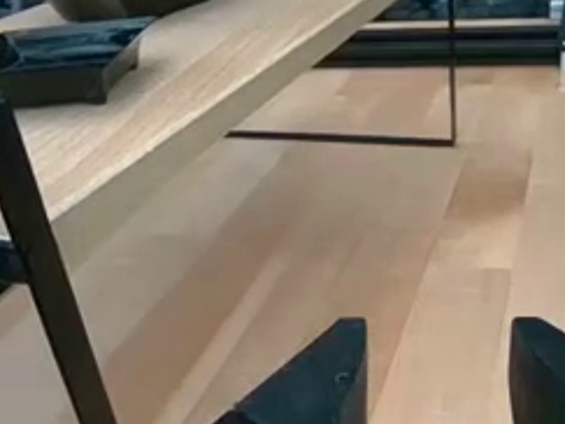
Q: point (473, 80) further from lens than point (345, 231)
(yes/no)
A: yes
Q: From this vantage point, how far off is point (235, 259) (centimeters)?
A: 45.4 cm from the camera.
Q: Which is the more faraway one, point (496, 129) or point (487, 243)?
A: Point (496, 129) lies farther out.
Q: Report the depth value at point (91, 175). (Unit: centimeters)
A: Depth: 20.7 cm.
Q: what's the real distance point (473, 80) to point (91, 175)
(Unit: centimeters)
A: Approximately 54.5 cm.
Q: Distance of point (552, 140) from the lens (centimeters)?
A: Looks like 54.1 cm.
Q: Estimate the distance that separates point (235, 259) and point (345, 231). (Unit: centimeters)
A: ~6.9 cm
